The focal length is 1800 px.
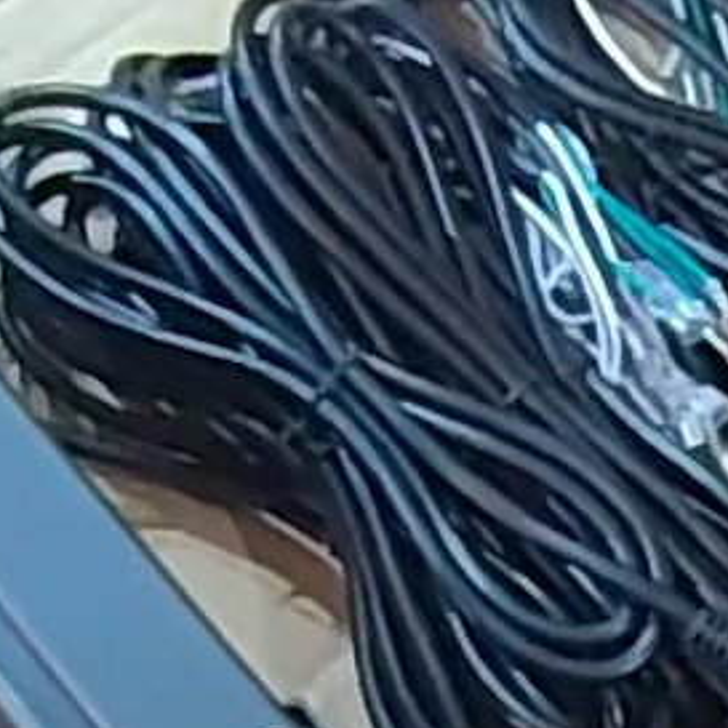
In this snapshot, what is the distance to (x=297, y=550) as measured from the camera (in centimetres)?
51.3

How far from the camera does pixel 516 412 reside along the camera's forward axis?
0.48 metres

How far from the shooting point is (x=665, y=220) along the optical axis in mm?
534

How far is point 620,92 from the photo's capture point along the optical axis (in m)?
0.54

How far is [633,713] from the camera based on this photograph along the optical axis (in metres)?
0.45

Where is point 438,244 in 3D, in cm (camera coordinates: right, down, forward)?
(2.1, -3.3, 50.8)

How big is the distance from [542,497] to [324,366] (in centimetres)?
6.7

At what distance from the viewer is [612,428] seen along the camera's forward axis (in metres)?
0.49

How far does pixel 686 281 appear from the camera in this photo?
0.52 metres

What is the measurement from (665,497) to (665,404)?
42 millimetres

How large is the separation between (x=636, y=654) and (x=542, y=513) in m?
0.05

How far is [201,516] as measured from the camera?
1.686ft

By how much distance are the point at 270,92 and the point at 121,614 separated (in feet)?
0.61

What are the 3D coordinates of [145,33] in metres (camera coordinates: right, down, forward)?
(-0.069, -0.105, 0.596)

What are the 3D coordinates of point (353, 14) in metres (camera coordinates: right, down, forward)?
(-0.002, -0.097, 0.517)

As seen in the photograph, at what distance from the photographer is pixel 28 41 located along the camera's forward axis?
1.963 ft
